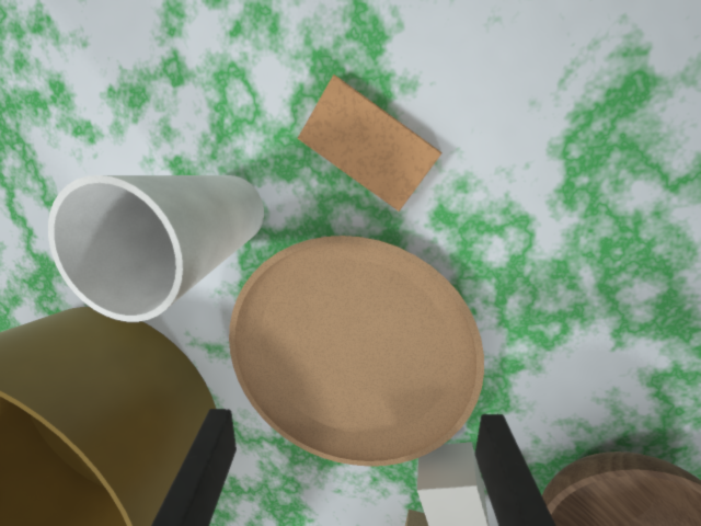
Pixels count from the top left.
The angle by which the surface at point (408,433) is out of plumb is 60 degrees.
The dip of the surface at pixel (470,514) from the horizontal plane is 0 degrees.
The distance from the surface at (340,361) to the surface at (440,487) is 10 centimetres.
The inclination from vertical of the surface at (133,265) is 5 degrees.
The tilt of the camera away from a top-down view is 21 degrees.
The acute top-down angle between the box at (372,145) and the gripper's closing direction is 34 degrees.
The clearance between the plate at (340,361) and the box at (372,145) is 2 centimetres.
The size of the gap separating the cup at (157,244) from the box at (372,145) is 5 centimetres.
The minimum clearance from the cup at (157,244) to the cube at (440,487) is 20 centimetres.
